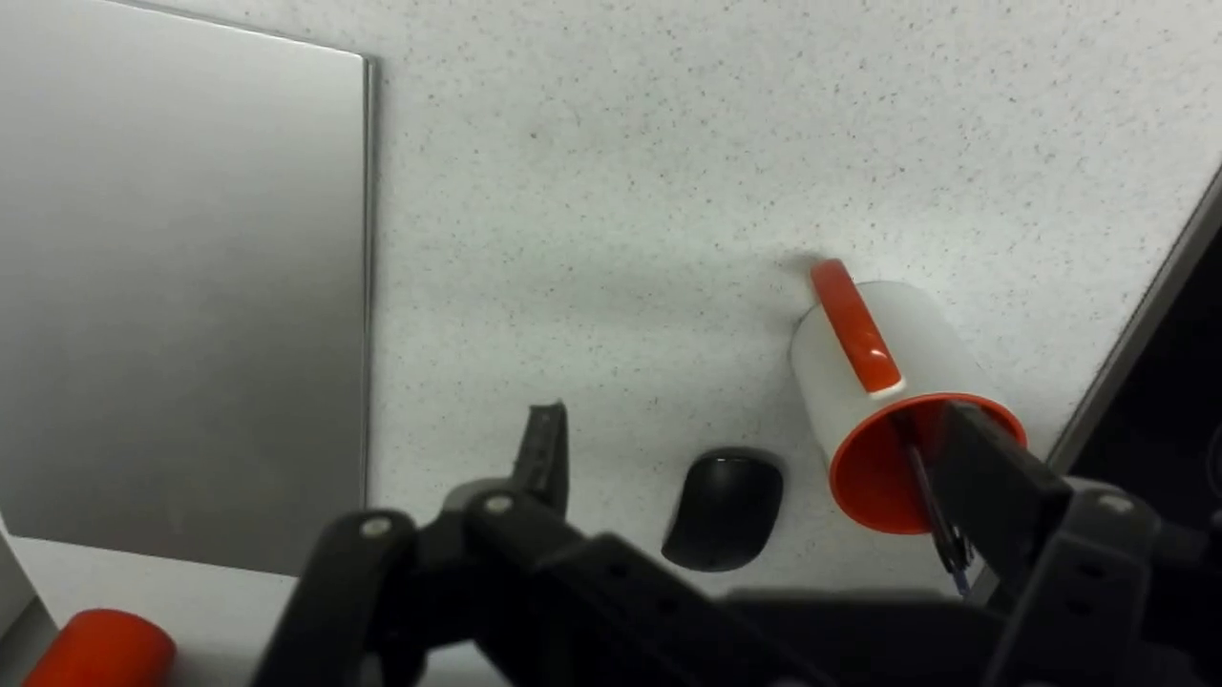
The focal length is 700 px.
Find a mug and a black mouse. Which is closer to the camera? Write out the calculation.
Mug: pixel (880, 359), depth: about 29.4 cm
Black mouse: pixel (731, 485), depth: about 42.6 cm
Comparison: 29.4 < 42.6
Closer: mug
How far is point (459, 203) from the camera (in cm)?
34.9
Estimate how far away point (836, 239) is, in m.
0.35
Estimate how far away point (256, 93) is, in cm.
31.4
